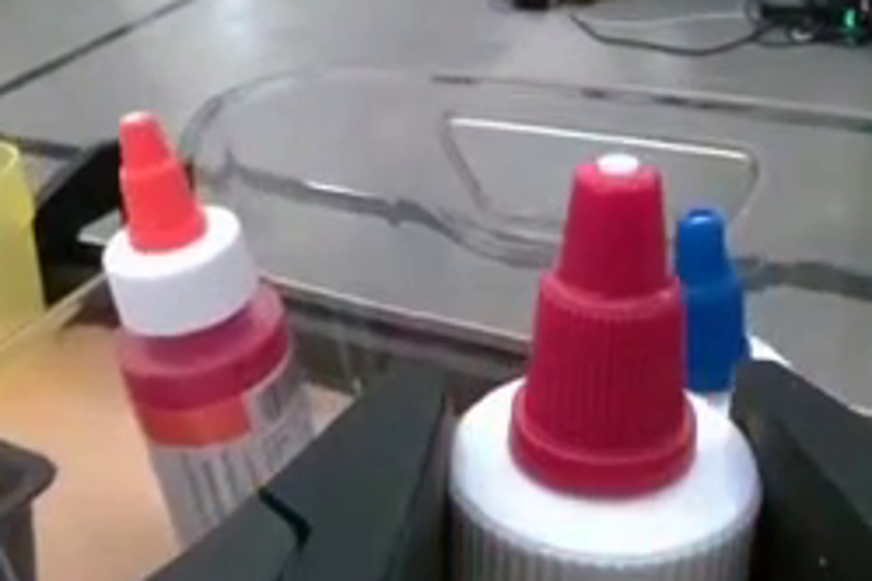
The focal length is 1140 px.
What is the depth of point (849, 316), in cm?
25.0
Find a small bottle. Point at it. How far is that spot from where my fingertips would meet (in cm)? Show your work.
Where the fingertips would meet: pixel (597, 408), depth ≈ 10.9 cm
Small bottle: pixel (208, 362), depth ≈ 22.3 cm
Ahead = object depth - fingertip depth = 22.3 - 10.9 = 11.4 cm
Right of the fingertips ≈ -6.5 cm
Down from the fingertips ≈ 1.0 cm
Distance = √(ahead² + right² + down²) = √(11.4² + (-6.5)² + 1.0²) = 13.2 cm
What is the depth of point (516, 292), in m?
0.305
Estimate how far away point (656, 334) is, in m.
0.090
